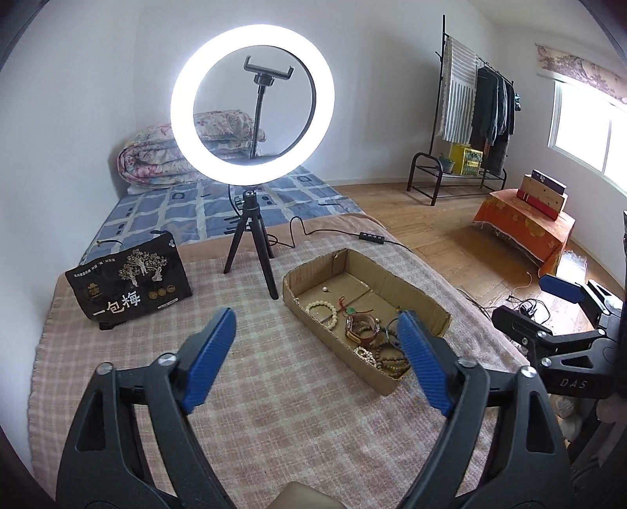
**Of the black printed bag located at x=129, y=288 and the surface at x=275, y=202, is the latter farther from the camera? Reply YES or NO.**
YES.

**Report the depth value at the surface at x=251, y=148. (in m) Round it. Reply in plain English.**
The image puts the surface at x=251, y=148 at a depth of 0.35 meters.

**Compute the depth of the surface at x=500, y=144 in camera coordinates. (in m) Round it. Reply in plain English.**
From the viewpoint of this photo, the surface at x=500, y=144 is 1.73 meters away.

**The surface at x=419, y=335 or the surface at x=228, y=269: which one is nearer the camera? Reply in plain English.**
Weighing the surface at x=419, y=335 against the surface at x=228, y=269 for camera distance, the nearer is the surface at x=419, y=335.

